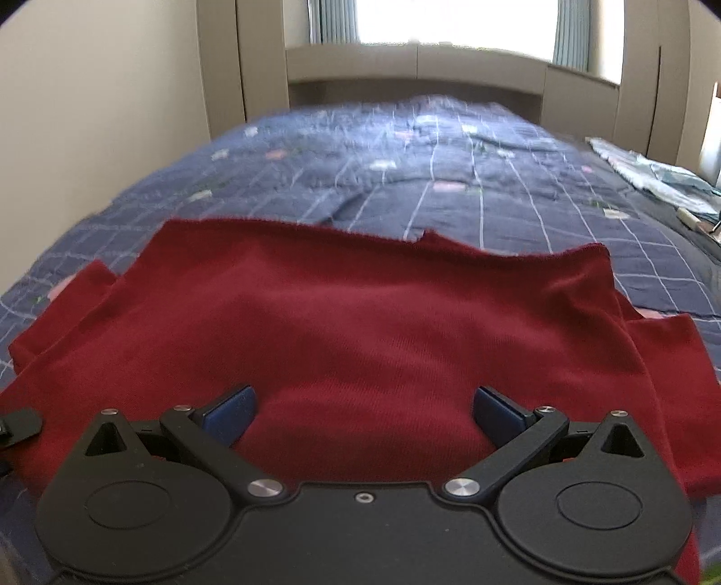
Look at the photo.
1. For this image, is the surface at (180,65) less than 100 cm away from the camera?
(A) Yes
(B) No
(B) No
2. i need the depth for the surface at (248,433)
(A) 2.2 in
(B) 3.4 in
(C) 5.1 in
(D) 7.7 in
(C) 5.1 in
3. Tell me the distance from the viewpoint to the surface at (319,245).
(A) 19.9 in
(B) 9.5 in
(B) 9.5 in
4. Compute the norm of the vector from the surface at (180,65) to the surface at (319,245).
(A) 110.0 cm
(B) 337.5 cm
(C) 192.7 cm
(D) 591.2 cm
(C) 192.7 cm
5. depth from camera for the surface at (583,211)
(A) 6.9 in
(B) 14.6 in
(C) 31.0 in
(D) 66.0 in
(B) 14.6 in
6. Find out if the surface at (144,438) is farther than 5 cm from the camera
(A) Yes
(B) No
(A) Yes
